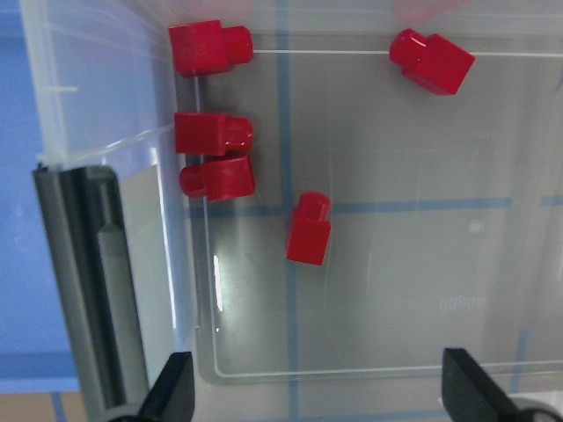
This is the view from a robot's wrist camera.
To be in line with the red block near (433, 61), the fingertips should slide 97 mm right.
For the fingertips to be even with the red block near (433, 61), the arm must advance 160 mm.
